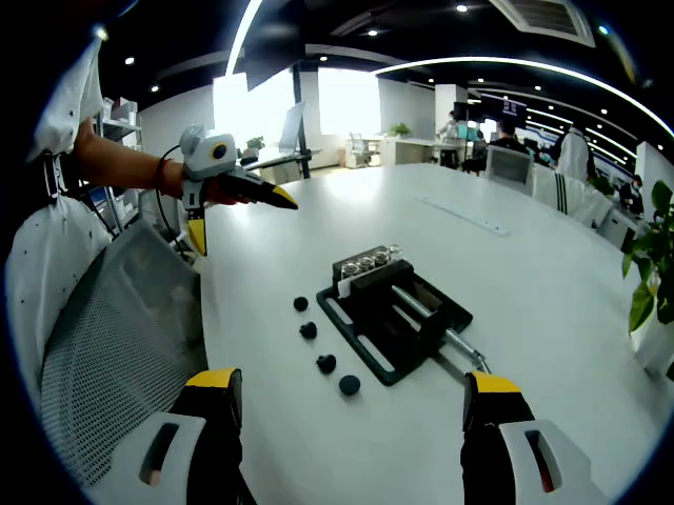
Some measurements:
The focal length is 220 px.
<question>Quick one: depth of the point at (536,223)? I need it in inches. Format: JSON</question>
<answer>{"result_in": 19.3}</answer>
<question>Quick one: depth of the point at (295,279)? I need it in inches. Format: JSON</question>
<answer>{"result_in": 12.8}</answer>
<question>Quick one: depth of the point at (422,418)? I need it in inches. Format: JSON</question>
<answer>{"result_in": 6.1}</answer>
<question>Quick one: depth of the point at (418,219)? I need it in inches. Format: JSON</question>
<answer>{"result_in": 19.2}</answer>
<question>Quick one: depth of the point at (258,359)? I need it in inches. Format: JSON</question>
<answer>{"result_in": 8.4}</answer>
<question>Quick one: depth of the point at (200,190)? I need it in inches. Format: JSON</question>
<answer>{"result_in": 9.7}</answer>
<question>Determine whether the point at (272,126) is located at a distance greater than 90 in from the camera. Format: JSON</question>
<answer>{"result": true}</answer>
